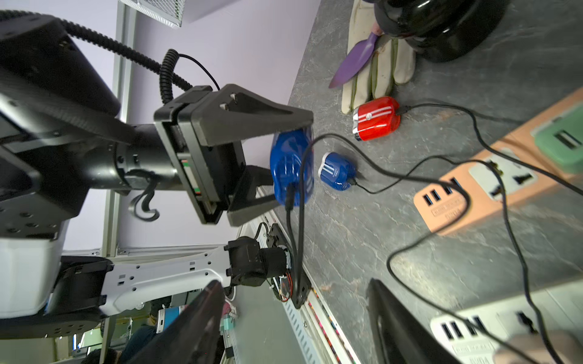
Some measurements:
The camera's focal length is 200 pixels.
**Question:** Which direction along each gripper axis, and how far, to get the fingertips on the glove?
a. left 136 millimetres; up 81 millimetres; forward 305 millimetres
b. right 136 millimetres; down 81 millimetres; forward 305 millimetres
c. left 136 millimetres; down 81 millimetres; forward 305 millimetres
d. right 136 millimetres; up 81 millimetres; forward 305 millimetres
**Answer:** d.

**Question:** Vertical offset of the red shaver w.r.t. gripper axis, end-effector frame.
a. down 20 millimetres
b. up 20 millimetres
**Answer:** b.

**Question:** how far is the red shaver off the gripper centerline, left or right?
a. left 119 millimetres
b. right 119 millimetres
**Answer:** b.

